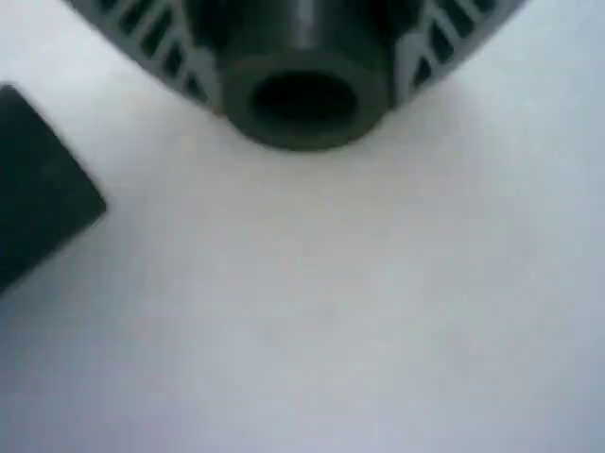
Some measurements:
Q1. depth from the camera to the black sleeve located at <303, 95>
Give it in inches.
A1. 3.8 inches

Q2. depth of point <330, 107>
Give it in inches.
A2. 3.7 inches

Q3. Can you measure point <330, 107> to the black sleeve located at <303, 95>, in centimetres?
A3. 0.7 centimetres

